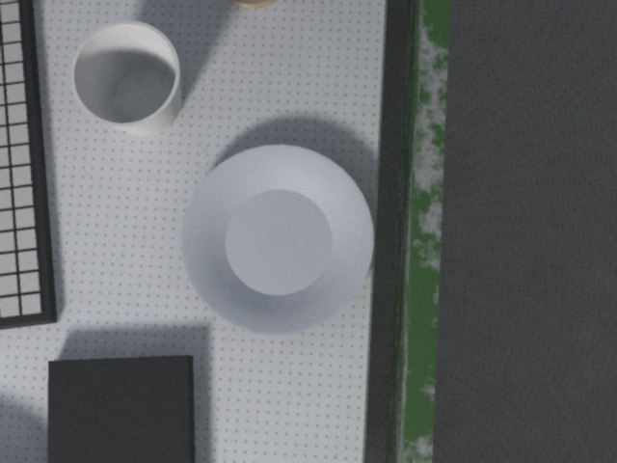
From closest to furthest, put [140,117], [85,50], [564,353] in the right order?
1. [85,50]
2. [140,117]
3. [564,353]

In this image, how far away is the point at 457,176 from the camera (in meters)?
1.608

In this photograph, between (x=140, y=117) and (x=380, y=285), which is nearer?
(x=140, y=117)

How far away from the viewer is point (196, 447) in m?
0.885

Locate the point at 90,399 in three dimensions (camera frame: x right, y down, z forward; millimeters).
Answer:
(-184, 141, 874)

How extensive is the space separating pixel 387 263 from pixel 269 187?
70.4 centimetres

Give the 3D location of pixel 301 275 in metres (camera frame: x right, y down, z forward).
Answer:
(-0.006, 0.038, 0.899)

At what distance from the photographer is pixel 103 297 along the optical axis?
0.910 m

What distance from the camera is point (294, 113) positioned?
92.6 centimetres

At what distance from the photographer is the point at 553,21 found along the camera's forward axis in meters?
1.638

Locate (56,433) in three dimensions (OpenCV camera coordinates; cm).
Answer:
(-21.1, 16.9, 87.1)

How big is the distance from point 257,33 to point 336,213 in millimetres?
183

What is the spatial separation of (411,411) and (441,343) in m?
0.844

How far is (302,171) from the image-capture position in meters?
0.904

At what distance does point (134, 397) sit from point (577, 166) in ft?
3.115

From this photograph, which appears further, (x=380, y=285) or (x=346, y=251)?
(x=380, y=285)

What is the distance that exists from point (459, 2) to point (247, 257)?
892mm

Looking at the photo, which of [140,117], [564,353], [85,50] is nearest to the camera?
[85,50]

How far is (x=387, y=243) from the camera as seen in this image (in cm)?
159.8

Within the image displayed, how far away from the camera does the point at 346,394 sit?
0.884m

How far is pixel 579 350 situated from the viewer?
1.555 metres

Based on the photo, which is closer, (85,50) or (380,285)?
(85,50)

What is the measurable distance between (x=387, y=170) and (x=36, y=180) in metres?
0.790
